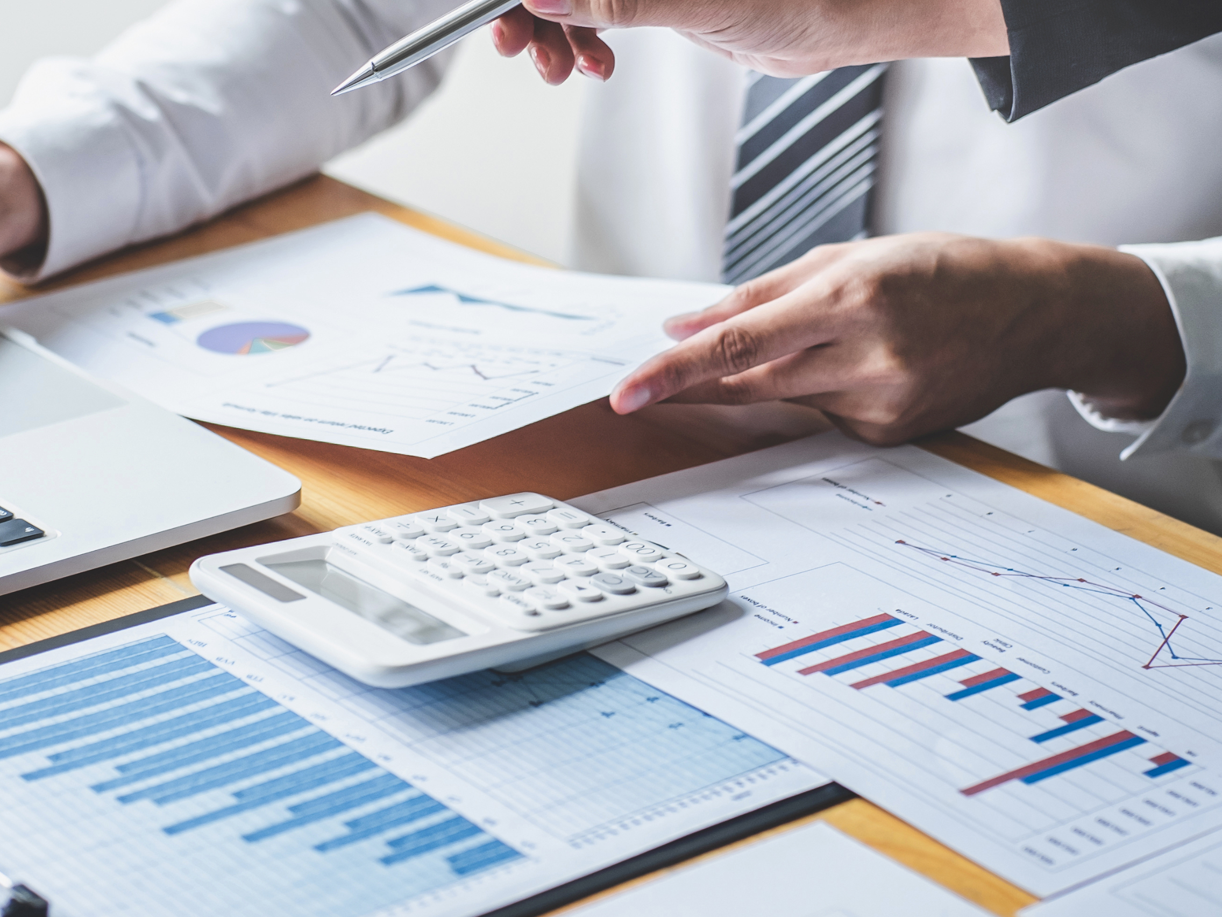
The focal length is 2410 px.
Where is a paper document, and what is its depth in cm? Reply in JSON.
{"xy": [997, 660], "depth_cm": 69.5}
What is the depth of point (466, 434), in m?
0.796
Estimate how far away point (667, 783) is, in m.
0.635
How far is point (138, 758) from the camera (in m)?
0.637
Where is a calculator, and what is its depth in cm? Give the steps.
Location: (457, 587)
Edges: (193, 583), (722, 578)
Size in pixels = sqrt((722 - 193)^2 + (583 - 578)^2) = 529 px
Real size ≈ 15.4 cm
Depth = focal length * real size / size in pixels = 2410 * 15.4 / 529 = 70.2 cm
